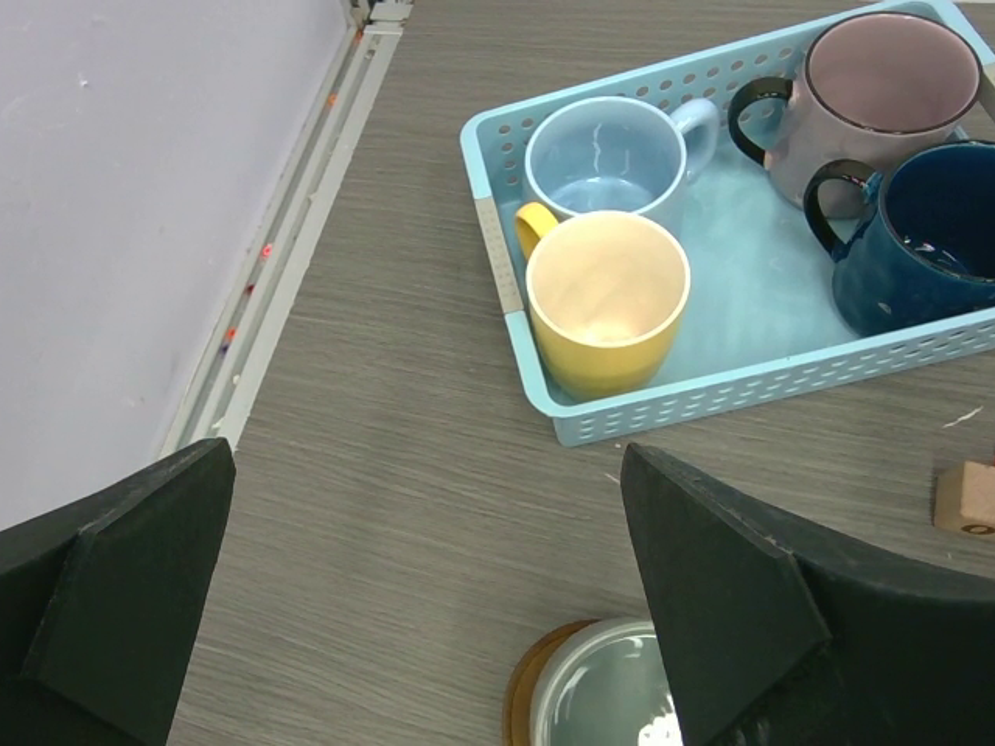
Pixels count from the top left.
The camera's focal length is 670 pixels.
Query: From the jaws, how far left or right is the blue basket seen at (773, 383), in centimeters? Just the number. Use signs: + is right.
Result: +18.2
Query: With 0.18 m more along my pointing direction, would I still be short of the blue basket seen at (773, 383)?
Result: Nope.
